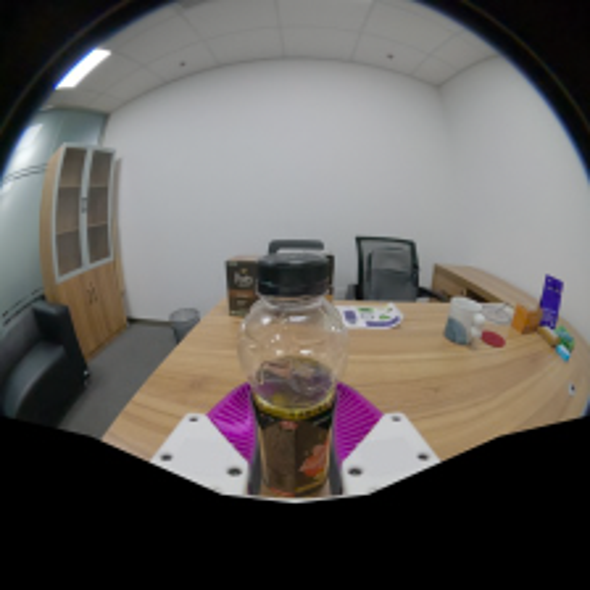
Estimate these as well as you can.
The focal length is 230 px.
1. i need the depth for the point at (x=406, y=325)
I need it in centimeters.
~54.3 centimeters
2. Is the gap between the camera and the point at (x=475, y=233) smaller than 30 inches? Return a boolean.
false
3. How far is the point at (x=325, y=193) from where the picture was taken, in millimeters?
~1644 millimeters
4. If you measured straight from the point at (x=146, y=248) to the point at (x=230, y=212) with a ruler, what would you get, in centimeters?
~93.4 centimeters
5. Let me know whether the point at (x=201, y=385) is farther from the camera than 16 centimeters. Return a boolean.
true
